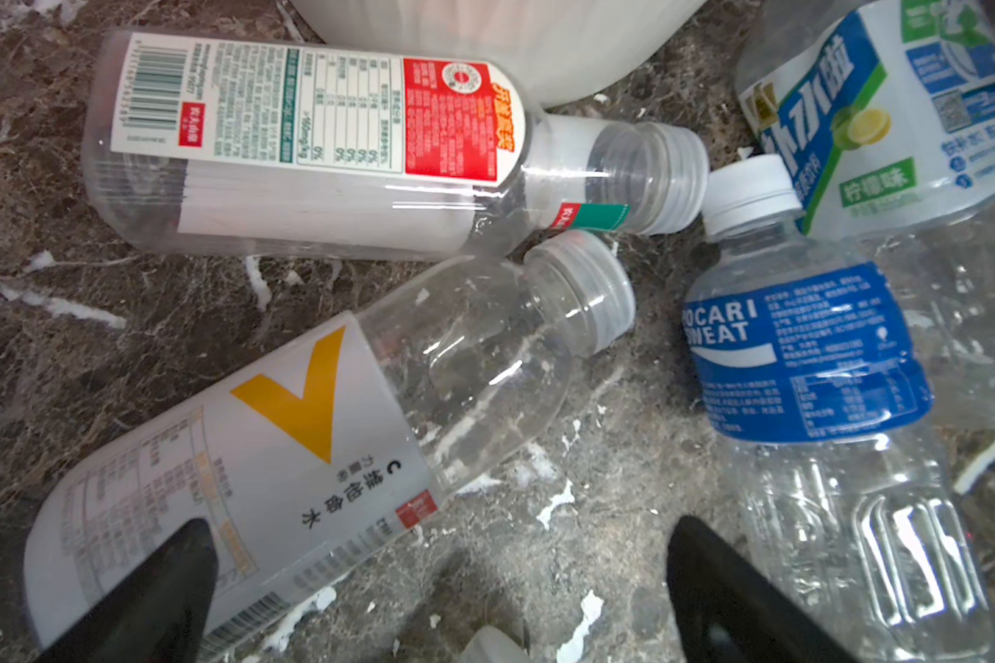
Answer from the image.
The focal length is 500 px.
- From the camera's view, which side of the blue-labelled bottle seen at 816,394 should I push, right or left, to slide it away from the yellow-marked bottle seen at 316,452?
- left
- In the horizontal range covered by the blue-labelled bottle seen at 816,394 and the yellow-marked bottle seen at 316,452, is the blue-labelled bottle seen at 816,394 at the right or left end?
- right
